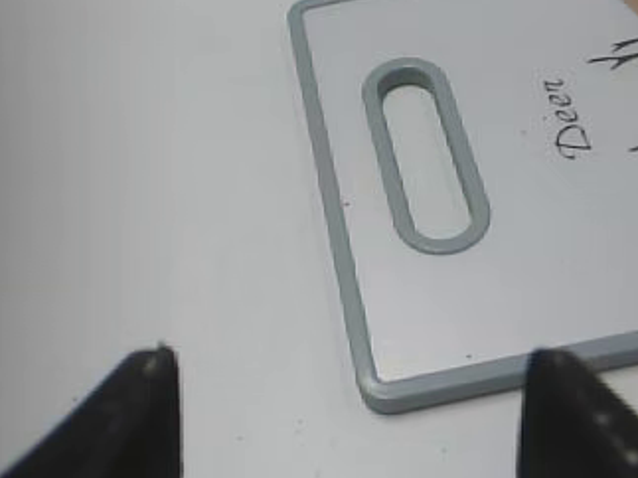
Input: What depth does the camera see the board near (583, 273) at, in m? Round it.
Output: 0.37
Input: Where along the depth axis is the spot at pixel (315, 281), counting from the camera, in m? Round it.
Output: 0.39
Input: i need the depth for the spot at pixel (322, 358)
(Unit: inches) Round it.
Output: 15
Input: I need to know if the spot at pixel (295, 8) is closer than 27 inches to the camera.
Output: yes
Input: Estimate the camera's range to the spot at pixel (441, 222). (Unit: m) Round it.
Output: 0.39
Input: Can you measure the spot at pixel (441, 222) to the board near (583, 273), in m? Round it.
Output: 0.06
